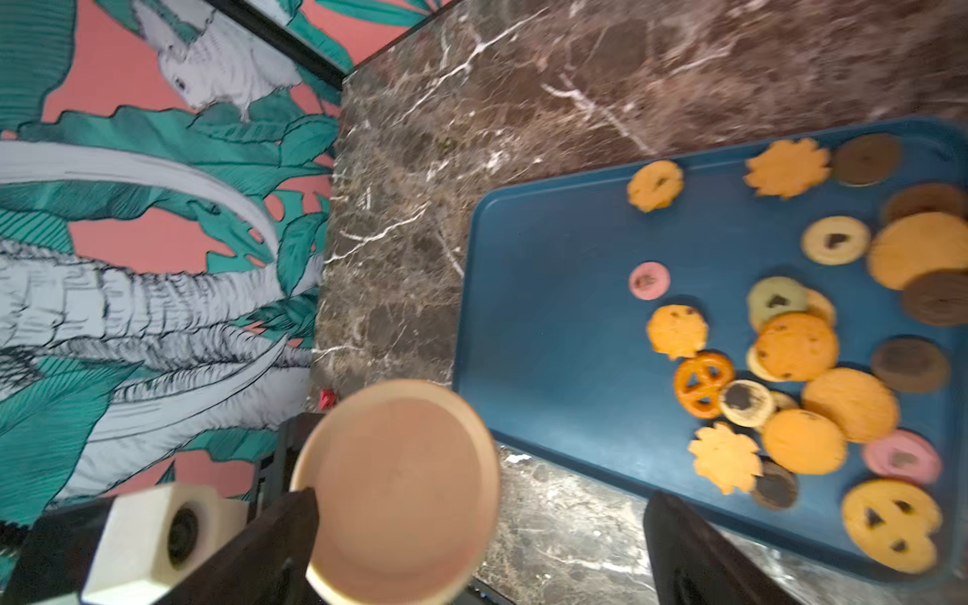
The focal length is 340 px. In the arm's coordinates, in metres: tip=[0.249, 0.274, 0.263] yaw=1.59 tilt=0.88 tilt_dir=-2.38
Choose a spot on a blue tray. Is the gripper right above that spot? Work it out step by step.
Blue tray: at (550, 314)
Spot straight below the gripper: (668, 412)
Offset right in the image ≈ -0.103 m
Offset up in the image ≈ 0.084 m
Image right, in the arm's axes = (cos(yaw), sin(yaw)) = (cos(1.59), sin(1.59)) = (-0.019, 1.000)
Image up, in the arm's axes = (-sin(yaw), cos(yaw)) = (-1.000, -0.019)
Move = offset right × image right + offset up × image up = -0.103 × (-0.019, 1.000) + 0.084 × (-1.000, -0.019) = (-0.082, -0.105) m
Target = tip + move = (0.249, 0.274) + (-0.082, -0.105) = (0.167, 0.169) m
Distance to move = √((-0.082)² + (-0.105)²) = 0.133 m
Lined up (within 0.02 m)? 0.133 ≥ 0.02, so no
